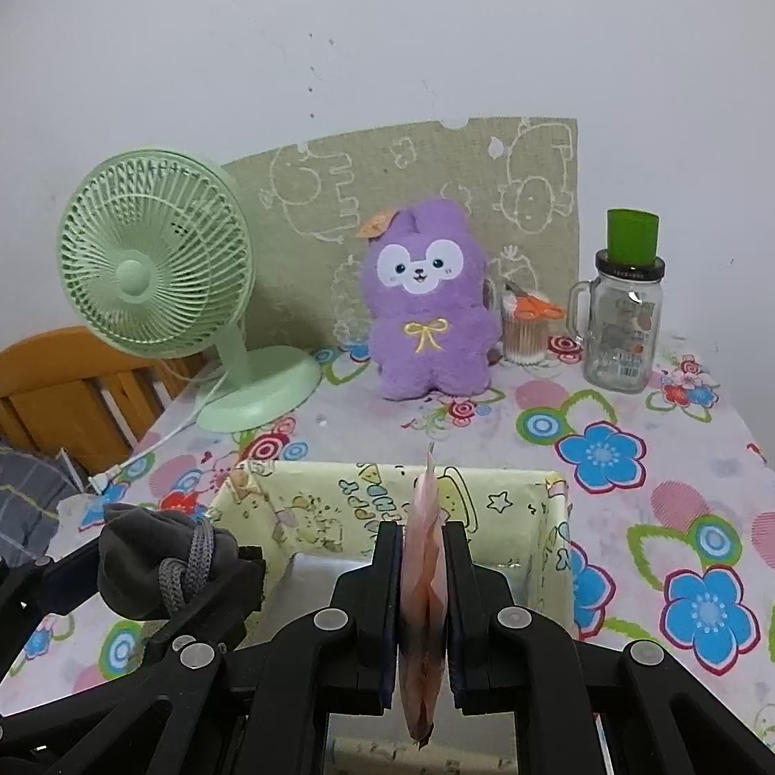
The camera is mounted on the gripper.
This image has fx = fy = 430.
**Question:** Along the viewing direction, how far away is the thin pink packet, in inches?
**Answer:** 3.6

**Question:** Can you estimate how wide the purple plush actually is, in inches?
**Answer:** 4.8

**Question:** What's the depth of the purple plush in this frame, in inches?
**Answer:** 16.7

